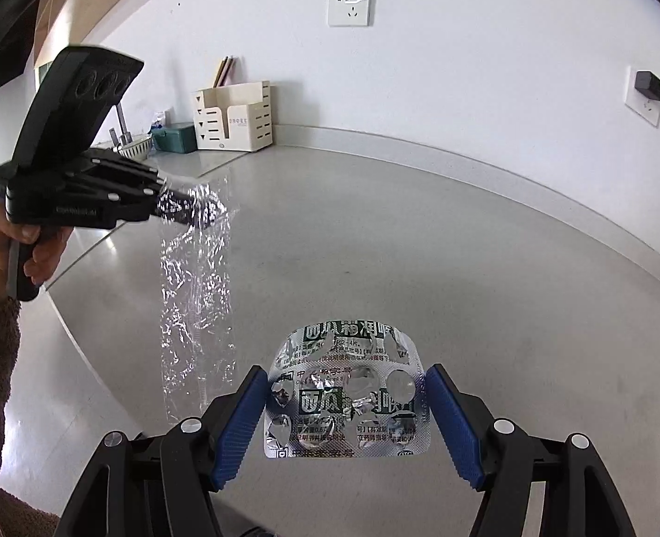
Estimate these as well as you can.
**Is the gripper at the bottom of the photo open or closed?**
Partly open, around a foil pack

**What distance is the empty silver pill blister pack at (348, 390) from the camera at?**
10.4 centimeters

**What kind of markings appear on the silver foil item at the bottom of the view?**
Printed Chinese characters

**Depth check: which is nearer the camera, the cream desk organiser at (233, 117) or the small basket at (134, 145)?**
the cream desk organiser

**Out of the point at (263, 92) and the point at (203, 135), which one is the farther away?**
the point at (203, 135)

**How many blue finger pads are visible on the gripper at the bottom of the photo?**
There are two blue finger pads visible.

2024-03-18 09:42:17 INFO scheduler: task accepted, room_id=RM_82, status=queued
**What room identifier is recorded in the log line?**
The recorded room identifier is RM_82.

